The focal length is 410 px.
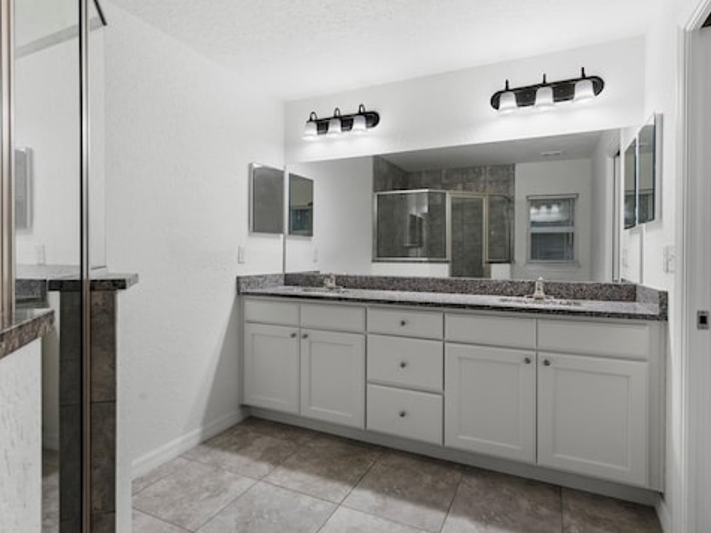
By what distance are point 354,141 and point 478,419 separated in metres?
2.05

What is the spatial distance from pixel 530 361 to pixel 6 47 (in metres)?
2.21

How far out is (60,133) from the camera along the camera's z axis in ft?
3.49

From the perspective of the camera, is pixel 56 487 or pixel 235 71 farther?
pixel 235 71

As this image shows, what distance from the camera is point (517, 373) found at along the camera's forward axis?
6.90 ft

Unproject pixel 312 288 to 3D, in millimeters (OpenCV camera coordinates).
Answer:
(-340, 164, 3106)

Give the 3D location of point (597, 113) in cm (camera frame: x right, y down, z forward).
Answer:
(140, -90, 242)

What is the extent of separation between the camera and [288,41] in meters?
2.28

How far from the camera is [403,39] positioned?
2295 millimetres

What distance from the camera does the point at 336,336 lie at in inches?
98.3

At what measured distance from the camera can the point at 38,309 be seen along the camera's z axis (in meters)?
0.81

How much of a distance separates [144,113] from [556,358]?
2422 millimetres

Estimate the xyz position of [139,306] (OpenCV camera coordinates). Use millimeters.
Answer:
(-1122, 205, 2053)

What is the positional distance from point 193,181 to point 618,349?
240cm

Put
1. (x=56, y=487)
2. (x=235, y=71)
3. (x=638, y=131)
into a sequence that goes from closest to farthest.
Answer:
(x=56, y=487) < (x=638, y=131) < (x=235, y=71)

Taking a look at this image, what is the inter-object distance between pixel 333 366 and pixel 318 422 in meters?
0.43

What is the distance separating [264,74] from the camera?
2.71 meters

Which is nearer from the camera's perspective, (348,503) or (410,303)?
(348,503)

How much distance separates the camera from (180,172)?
2294mm

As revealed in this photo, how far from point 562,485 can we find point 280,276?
2170 millimetres

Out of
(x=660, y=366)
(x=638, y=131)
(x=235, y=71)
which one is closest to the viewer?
(x=660, y=366)

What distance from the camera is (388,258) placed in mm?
2933

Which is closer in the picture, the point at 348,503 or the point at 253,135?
the point at 348,503
